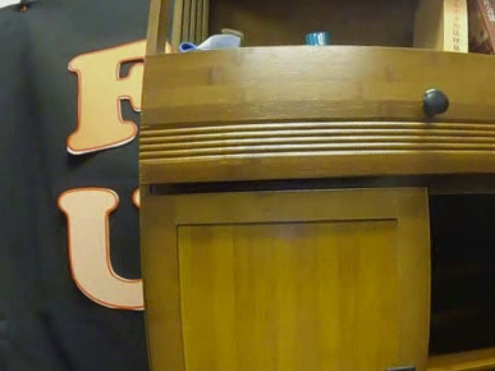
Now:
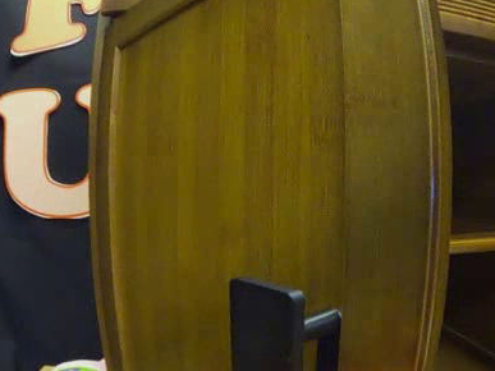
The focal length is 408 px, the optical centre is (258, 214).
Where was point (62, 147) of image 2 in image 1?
[121, 246]
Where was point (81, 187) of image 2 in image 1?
[138, 284]
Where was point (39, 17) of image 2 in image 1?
[90, 112]
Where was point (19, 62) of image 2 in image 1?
[77, 159]
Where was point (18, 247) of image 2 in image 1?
[84, 329]
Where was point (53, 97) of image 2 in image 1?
[111, 197]
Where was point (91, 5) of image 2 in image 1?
[140, 101]
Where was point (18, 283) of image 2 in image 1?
[87, 360]
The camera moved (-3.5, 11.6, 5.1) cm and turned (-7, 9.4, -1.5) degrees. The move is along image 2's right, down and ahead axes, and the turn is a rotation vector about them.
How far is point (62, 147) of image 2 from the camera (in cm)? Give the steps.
In image 1: (121, 246)
Lens distortion: too large to triangulate
Depth by eye ≈ 80.8 cm
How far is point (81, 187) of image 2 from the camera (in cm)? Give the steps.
In image 1: (138, 284)
Lens distortion: too large to triangulate
Depth by eye ≈ 83.0 cm
